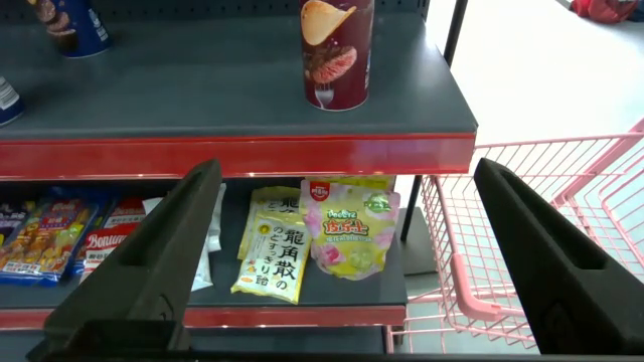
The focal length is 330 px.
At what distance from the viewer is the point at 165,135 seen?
1.012 ft

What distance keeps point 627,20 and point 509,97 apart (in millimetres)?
1738

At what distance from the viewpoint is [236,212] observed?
76.3cm

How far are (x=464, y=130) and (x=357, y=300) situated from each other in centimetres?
42.6

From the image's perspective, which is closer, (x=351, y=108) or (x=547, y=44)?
(x=351, y=108)

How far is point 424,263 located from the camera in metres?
1.19

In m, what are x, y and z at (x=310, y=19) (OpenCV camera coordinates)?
(-0.007, -0.134, 0.271)

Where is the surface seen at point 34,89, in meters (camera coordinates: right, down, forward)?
(-0.328, -0.106, 0.376)

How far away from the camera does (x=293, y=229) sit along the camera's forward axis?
701mm

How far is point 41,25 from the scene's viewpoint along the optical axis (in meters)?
0.53

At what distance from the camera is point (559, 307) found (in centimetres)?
8.0

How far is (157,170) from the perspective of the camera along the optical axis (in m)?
0.32

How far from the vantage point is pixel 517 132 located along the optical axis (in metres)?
1.83

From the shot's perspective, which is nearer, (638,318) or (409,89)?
(638,318)

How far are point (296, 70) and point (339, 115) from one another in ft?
0.35

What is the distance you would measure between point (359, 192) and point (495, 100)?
1.88 meters

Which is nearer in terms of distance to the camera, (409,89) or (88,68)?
(409,89)
